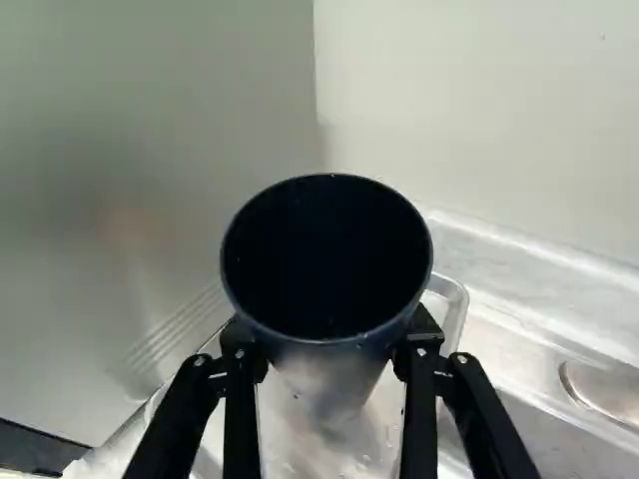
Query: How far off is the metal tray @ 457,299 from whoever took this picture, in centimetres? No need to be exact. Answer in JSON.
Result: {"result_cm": 31}
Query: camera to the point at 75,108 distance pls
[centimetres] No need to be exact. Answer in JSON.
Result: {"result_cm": 12}
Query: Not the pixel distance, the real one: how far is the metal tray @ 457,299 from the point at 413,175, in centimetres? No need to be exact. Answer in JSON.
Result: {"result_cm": 18}
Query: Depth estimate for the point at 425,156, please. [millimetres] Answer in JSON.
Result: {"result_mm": 310}
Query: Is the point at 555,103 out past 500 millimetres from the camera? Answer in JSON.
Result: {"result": false}
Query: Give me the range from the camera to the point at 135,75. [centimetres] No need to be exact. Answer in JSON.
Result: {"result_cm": 13}
